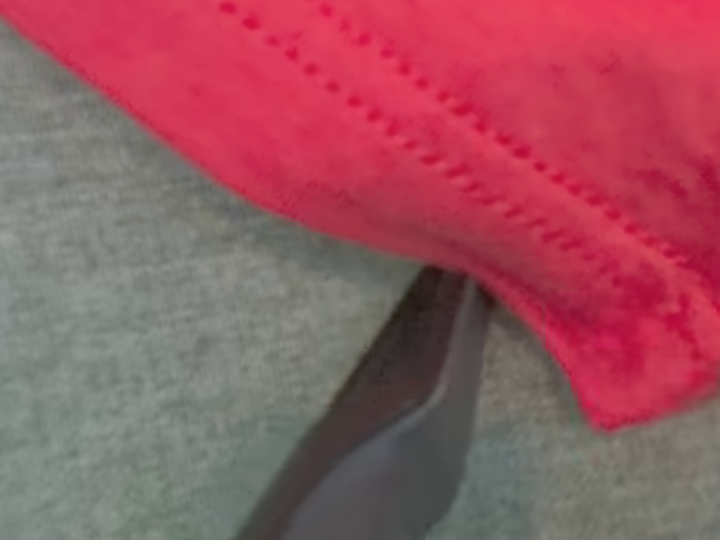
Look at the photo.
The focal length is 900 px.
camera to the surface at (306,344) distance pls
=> I'd estimate 97 millimeters.
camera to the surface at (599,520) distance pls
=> I'd estimate 96 millimeters.
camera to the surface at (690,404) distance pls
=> I'd estimate 93 millimeters.
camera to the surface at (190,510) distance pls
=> I'd estimate 98 millimeters.
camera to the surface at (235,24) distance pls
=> I'd estimate 90 millimeters.
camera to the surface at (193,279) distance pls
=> I'd estimate 97 millimeters.
